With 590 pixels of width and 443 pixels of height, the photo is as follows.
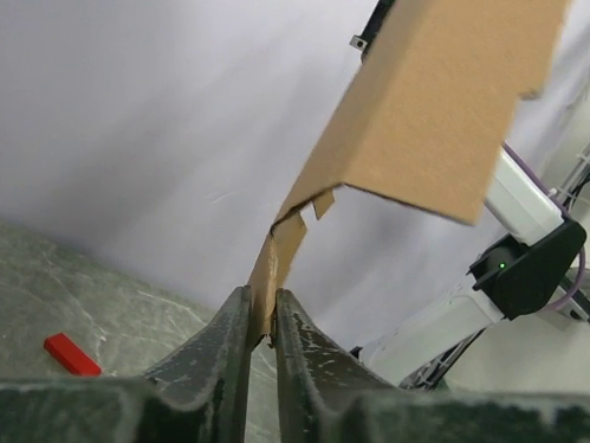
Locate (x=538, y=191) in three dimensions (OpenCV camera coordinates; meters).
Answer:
(0.278, -0.034, 0.545)

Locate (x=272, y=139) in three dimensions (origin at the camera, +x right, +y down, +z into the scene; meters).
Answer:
(-0.041, -0.147, 0.837)

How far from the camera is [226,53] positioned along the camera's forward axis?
78.5 cm

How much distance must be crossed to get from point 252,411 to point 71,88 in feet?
2.04

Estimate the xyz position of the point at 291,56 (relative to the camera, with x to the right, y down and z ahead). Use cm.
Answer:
(-0.7, -27.9, 79.3)

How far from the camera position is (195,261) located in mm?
906

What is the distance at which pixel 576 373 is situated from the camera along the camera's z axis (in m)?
1.09

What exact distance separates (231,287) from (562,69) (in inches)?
28.88

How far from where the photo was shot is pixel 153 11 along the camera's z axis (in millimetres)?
756

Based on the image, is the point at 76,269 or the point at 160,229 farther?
the point at 160,229

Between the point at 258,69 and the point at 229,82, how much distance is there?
5.3 centimetres

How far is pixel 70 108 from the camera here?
79.7 centimetres

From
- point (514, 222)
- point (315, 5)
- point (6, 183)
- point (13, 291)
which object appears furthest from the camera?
point (6, 183)

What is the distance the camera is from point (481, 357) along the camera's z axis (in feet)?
3.49

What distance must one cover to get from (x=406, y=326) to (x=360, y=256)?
294 mm

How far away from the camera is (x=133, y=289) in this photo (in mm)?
821

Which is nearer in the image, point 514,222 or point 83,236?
point 514,222

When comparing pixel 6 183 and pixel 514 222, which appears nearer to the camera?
pixel 514 222

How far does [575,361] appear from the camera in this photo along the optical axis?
108.0 cm

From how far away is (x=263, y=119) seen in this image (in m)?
0.82

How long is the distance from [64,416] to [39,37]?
0.89 m

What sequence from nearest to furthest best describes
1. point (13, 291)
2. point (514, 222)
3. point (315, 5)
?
point (514, 222) < point (13, 291) < point (315, 5)

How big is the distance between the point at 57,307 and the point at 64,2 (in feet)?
1.62
